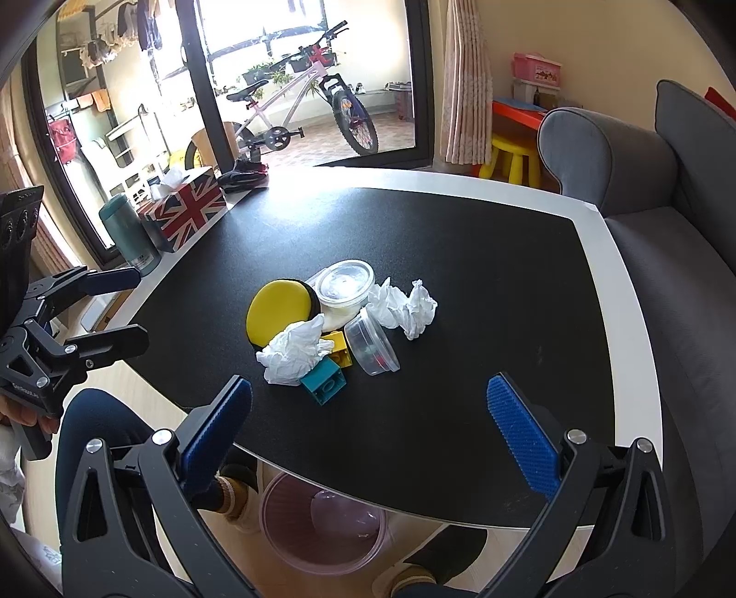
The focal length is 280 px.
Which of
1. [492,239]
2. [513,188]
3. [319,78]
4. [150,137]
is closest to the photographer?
[492,239]

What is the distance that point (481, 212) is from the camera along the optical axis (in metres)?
0.402

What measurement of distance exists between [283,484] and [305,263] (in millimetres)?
377

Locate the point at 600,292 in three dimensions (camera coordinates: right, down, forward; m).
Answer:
(0.298, -0.008, 0.272)

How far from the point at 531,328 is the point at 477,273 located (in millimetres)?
94

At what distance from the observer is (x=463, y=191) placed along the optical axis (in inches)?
17.75

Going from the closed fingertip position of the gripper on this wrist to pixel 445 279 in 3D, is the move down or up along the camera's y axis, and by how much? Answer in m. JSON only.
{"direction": "up", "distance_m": 0.059}

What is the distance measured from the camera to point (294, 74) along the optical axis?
1.237 metres

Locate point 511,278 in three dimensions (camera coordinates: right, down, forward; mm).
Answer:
(171, -24, 306)

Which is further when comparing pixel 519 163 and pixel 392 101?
pixel 392 101

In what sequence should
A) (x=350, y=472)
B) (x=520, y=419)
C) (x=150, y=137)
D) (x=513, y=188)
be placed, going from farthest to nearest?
(x=150, y=137)
(x=513, y=188)
(x=350, y=472)
(x=520, y=419)

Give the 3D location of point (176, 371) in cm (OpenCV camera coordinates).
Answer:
(-22.3, 8.5, 26.8)

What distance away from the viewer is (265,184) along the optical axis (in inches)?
22.38

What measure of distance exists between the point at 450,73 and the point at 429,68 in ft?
0.630

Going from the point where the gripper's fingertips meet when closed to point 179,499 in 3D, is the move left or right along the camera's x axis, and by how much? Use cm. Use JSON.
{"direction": "left", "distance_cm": 4.4}

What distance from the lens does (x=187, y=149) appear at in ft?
4.171

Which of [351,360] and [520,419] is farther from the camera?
[351,360]

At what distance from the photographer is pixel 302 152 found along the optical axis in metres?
1.757

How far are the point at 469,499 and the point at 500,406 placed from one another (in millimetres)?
132

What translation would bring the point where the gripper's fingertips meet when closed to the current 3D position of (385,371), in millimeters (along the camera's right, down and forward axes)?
(15, 29, 120)

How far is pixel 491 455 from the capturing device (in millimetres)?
185

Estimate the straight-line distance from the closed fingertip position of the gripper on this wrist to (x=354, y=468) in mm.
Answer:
117

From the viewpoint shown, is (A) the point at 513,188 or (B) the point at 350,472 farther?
(A) the point at 513,188

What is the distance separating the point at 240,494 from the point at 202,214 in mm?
586

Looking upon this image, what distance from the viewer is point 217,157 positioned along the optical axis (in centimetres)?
113.9

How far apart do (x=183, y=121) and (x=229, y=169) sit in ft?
6.118

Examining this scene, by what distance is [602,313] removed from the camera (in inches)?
9.92
